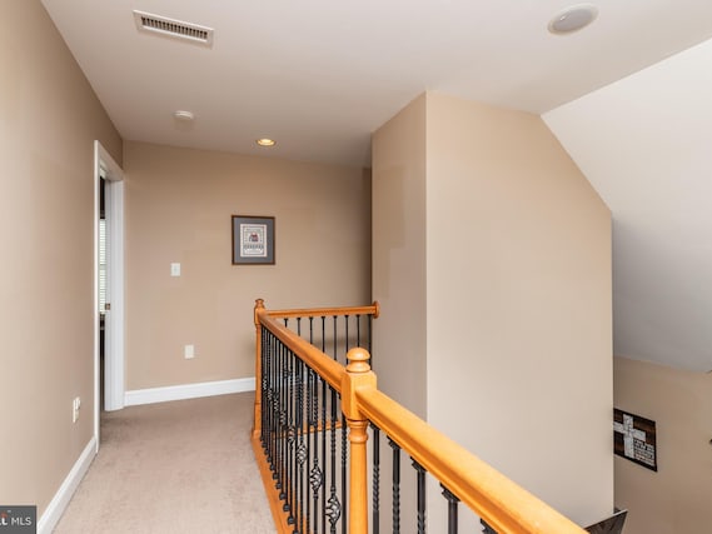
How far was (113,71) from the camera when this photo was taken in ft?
7.70

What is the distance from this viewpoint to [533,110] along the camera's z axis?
2.95 meters

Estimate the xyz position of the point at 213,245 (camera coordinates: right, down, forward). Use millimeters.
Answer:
(-1360, -202, 3885)

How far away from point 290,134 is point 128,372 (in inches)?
98.5

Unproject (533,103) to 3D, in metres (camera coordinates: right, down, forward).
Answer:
(1.22, -1.12, 2.83)

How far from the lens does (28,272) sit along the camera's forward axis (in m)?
1.66

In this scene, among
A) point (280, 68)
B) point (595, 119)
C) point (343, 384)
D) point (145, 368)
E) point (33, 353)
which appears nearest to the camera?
point (343, 384)

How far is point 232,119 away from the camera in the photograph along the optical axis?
10.1ft

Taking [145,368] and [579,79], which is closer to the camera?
[579,79]

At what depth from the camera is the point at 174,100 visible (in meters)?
2.74

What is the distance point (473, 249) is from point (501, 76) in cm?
107

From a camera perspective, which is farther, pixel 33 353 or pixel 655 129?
pixel 655 129

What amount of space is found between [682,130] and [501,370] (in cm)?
183

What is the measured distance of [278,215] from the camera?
4138 millimetres

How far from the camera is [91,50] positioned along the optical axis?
6.96 ft

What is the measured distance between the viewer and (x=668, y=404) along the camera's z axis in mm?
4510

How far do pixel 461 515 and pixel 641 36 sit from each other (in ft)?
10.0

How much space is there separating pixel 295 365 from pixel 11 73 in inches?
61.1

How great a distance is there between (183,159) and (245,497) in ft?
9.61

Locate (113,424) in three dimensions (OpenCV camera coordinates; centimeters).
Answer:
(-186, 120, 311)

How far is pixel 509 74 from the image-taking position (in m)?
2.43

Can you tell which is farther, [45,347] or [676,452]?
[676,452]

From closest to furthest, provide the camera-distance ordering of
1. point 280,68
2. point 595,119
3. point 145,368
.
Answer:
1. point 280,68
2. point 595,119
3. point 145,368
